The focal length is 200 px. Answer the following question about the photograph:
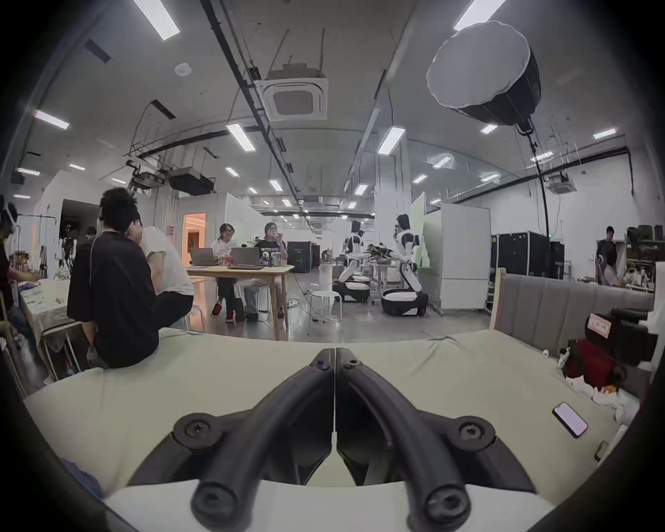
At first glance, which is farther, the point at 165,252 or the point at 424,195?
the point at 424,195

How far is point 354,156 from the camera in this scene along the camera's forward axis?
6423mm

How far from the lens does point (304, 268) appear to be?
7839 mm

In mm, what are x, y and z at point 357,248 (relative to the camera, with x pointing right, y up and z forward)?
(442, 334, 3524)

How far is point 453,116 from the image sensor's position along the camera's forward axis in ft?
12.305

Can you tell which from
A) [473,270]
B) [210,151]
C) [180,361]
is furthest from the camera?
[210,151]

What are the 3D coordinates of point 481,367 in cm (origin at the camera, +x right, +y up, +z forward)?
(58.7, -39.9, 56.4)

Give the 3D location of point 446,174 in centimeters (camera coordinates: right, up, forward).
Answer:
(427.6, 347.8, 611.2)

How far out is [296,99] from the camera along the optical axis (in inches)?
87.21

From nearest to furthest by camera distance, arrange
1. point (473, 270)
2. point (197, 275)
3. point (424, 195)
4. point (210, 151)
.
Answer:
1. point (197, 275)
2. point (473, 270)
3. point (424, 195)
4. point (210, 151)

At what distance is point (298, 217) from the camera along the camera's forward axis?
7939 mm

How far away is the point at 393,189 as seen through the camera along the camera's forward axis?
5.560 metres

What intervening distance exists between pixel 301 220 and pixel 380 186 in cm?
365.5

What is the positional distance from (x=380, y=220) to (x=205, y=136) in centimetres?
527.4

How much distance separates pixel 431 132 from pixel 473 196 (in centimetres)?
338.4

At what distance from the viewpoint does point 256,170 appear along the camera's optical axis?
6.413 metres

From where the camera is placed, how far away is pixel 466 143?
15.846 ft

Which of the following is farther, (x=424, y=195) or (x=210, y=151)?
(x=210, y=151)

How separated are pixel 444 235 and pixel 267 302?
2.769 metres

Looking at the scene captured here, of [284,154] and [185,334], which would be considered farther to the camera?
[284,154]

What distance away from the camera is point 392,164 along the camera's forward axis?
5.482m

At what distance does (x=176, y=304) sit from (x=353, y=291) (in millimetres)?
2846

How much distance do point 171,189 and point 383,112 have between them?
7.334 meters
